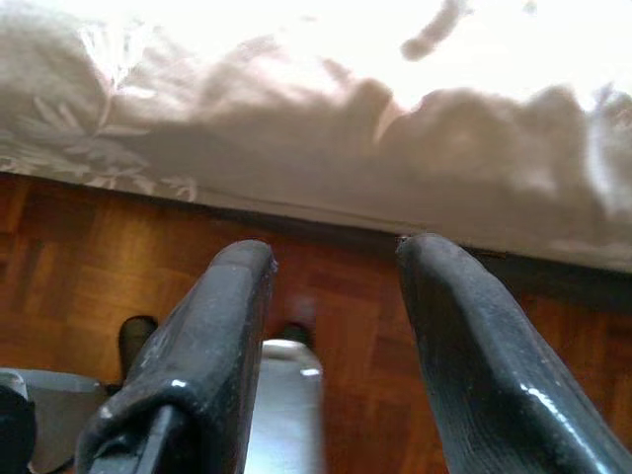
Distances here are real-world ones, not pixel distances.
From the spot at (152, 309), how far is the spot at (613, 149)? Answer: I get 704 mm.
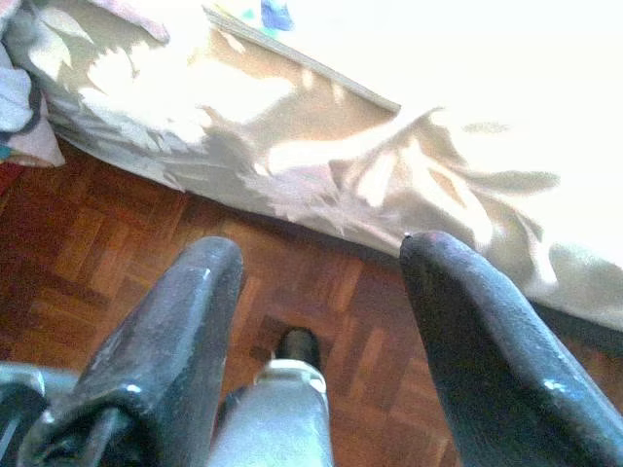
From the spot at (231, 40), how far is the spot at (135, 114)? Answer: I get 107 mm.
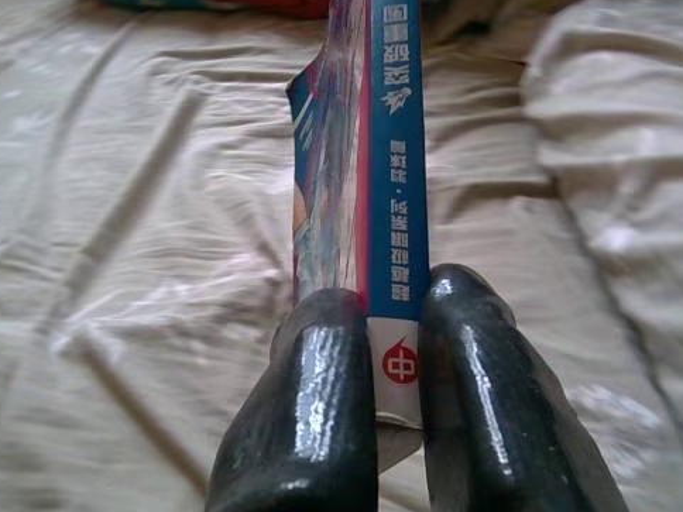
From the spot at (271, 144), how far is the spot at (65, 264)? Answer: I get 245 mm.
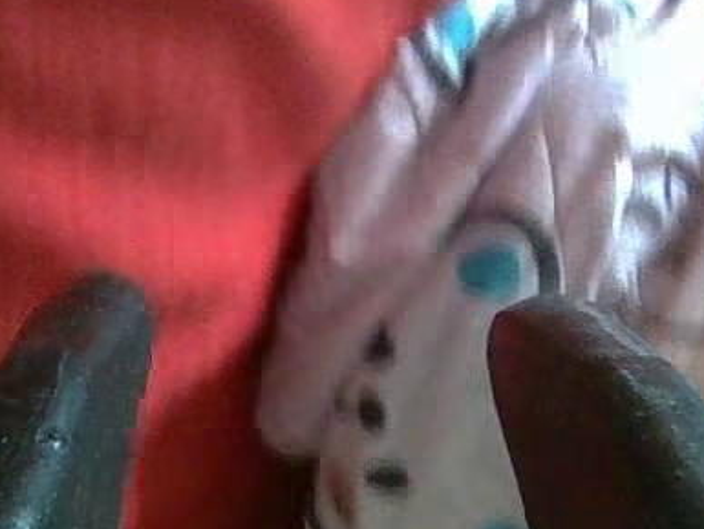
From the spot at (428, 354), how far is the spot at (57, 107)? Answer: I get 239 mm.
